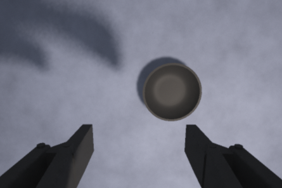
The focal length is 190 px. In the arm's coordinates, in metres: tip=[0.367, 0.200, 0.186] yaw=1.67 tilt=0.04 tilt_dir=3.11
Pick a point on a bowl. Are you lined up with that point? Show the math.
Bowl: at (172, 92)
Going straight down, the gripper lands at: (138, 98)
Offset right in the picture ≈ 0.050 m
Offset up in the picture ≈ 0.011 m
Picture right, in the arm's axes = (cos(yaw), sin(yaw)) = (cos(1.67), sin(1.67)) = (-0.099, 0.995)
Picture up, in the arm's axes = (-sin(yaw), cos(yaw)) = (-0.995, -0.099)
Move = offset right × picture right + offset up × picture up = 0.050 × (-0.099, 0.995) + 0.011 × (-0.995, -0.099) = (-0.016, 0.049) m
New position = tip + move = (0.367, 0.200) + (-0.016, 0.049) = (0.351, 0.249) m
Length of the move = √((-0.016)² + 0.049²) = 0.052 m
Lined up (within 0.02 m)? 0.052 ≥ 0.02, so no
